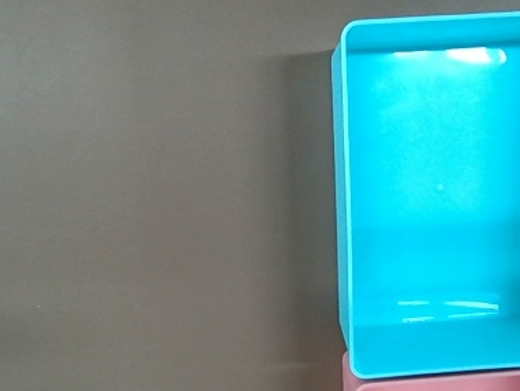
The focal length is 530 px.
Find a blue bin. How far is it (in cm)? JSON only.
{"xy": [478, 117], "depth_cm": 55.4}
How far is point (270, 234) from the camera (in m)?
0.567
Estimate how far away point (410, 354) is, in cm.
52.3
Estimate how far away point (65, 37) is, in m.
0.525
